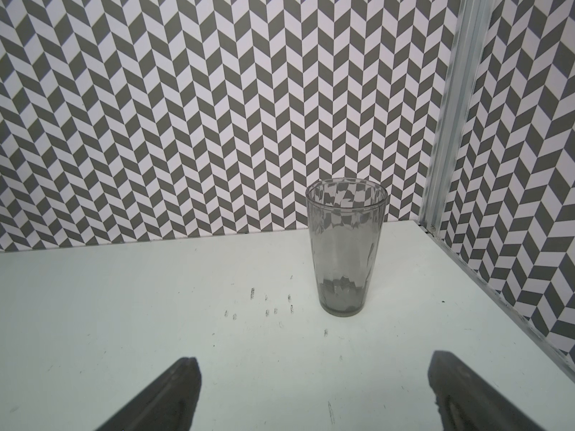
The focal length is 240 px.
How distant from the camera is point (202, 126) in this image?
41.3cm

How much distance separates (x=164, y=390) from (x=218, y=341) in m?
0.215

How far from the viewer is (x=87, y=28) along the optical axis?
14.29 inches

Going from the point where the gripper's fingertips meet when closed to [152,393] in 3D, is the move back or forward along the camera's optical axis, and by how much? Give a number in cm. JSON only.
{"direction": "back", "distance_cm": 2.2}

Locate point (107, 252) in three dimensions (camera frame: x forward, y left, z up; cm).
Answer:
(44.6, 32.1, -6.4)

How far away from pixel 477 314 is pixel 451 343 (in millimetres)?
66

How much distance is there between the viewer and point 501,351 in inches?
9.26

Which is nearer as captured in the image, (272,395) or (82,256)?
(272,395)

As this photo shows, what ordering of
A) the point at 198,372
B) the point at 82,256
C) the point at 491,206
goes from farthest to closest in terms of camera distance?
the point at 82,256, the point at 491,206, the point at 198,372

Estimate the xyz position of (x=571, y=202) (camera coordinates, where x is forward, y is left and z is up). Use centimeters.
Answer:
(24.1, -30.4, 1.4)

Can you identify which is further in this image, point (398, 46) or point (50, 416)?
point (398, 46)

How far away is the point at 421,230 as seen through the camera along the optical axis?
454 millimetres

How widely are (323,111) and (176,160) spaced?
267mm

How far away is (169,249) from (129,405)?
41.5cm

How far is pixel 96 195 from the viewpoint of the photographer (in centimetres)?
46.0

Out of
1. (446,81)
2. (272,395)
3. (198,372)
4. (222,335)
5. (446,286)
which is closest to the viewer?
(198,372)

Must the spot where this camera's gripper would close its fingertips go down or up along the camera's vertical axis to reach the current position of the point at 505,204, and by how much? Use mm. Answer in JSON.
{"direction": "up", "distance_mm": 69}

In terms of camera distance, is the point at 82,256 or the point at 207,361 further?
the point at 82,256

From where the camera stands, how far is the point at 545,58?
0.860 feet

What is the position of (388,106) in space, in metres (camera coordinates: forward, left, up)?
(0.408, -0.174, 0.172)

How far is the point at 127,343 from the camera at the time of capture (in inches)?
10.83

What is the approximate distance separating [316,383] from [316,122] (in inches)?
14.02

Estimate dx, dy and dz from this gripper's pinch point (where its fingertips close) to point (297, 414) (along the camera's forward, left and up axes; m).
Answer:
(0.107, -0.003, -0.105)

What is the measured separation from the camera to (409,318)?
0.275 meters

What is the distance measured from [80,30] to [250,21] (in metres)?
0.237

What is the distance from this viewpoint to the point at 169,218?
0.479m

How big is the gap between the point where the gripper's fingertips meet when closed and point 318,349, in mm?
178
